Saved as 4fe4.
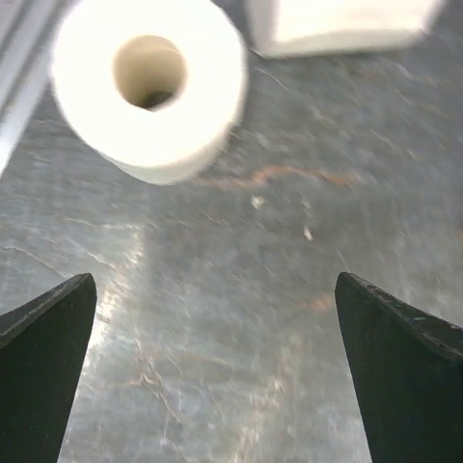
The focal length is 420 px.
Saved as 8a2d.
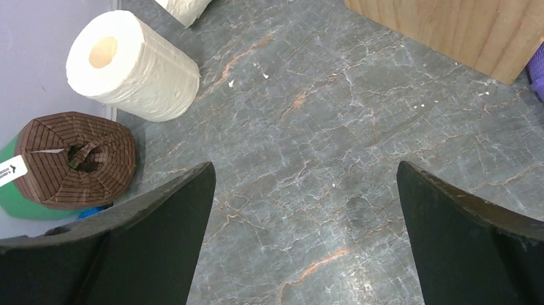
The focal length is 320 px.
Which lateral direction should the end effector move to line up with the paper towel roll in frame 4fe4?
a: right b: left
b
